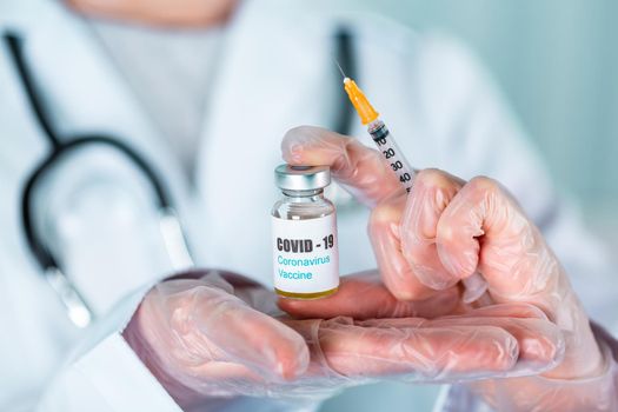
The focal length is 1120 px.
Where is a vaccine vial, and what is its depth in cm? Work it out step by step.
Location: (304, 234)
Edges: (301, 166), (307, 298)
Size in pixels = √((307 - 301)² + (298 - 166)²) = 132 px
Real size ≈ 4.8 cm
Distance from the camera = focal length × real size / size in pixels = 1120 × 4.8 / 132 = 40.7 cm
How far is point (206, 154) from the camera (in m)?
0.545
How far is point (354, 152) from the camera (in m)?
0.419
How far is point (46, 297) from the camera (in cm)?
50.4
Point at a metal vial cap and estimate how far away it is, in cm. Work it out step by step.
Location: (301, 177)
Edges: (274, 178), (330, 177)
Size in pixels = √((330 - 274)² + (178 - 177)²) = 56 px
Real size ≈ 1.9 cm
Distance from the camera = focal length × real size / size in pixels = 1120 × 1.9 / 56 = 38.0 cm
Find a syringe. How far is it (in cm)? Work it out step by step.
Location: (398, 166)
Edges: (339, 67), (478, 298)
Size in pixels = √((478 - 339)² + (298 - 67)²) = 270 px
Real size ≈ 10.1 cm
Distance from the camera = focal length × real size / size in pixels = 1120 × 10.1 / 270 = 41.9 cm
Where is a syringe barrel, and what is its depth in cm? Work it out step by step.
Location: (392, 153)
Edges: (372, 121), (411, 188)
Size in pixels = √((411 - 372)² + (188 - 121)²) = 78 px
Real size ≈ 2.9 cm
Distance from the camera = focal length × real size / size in pixels = 1120 × 2.9 / 78 = 41.6 cm
